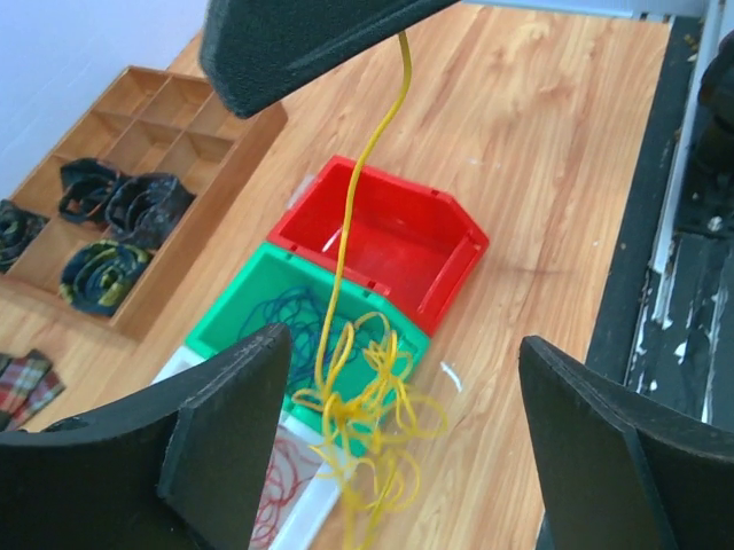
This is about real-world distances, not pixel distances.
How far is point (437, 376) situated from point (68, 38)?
2.088ft

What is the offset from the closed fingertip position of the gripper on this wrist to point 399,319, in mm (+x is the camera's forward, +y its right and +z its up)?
(283, 18, -19)

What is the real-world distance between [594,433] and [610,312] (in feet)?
1.363

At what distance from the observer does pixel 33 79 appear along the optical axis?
64.6 cm

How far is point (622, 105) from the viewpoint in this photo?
57.2 centimetres

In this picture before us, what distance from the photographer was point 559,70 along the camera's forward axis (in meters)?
0.622

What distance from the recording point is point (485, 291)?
19.43 inches

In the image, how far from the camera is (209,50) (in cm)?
9.1

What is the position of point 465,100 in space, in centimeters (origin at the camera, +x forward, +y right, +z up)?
(63.0, 12.7, 22.5)

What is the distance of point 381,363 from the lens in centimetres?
44.9

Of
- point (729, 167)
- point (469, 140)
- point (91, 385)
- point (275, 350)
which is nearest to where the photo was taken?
point (275, 350)

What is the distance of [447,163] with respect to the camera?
1.923 feet

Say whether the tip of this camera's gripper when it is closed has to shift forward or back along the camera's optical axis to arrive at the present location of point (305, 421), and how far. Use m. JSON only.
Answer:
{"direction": "forward", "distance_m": 0.240}

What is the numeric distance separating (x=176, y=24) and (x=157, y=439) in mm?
879

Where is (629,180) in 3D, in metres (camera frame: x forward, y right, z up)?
(0.520, 0.287, 0.104)

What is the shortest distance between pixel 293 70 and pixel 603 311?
44.2 cm

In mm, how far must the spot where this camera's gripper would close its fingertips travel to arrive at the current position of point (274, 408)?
41

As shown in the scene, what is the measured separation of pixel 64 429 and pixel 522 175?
54.4 cm

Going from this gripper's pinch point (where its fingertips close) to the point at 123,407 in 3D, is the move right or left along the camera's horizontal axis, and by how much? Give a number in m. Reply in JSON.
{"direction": "left", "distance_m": 0.054}

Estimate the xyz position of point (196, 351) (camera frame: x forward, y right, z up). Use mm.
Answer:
(440, -146, -66)

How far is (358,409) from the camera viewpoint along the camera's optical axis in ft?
1.379

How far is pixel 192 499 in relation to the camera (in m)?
0.088

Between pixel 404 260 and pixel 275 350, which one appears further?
pixel 404 260

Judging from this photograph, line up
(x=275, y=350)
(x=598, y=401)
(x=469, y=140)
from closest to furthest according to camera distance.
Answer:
(x=598, y=401) < (x=275, y=350) < (x=469, y=140)

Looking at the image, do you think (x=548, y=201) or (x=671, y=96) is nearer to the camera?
(x=548, y=201)

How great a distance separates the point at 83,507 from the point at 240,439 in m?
0.054

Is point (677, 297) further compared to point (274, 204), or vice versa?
point (274, 204)
